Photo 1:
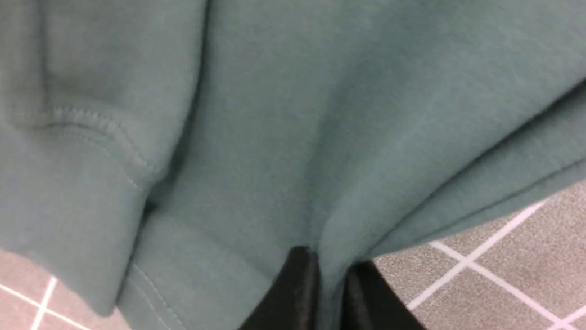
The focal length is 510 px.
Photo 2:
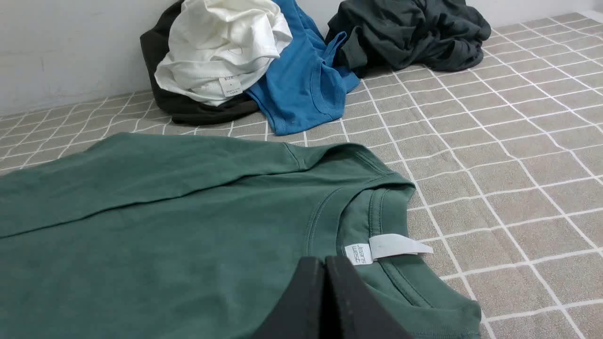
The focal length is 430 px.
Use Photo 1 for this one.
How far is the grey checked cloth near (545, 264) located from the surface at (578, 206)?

2.5 cm

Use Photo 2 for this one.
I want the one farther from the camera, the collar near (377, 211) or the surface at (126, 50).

The surface at (126, 50)

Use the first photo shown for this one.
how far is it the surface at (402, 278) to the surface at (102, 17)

12.3 cm

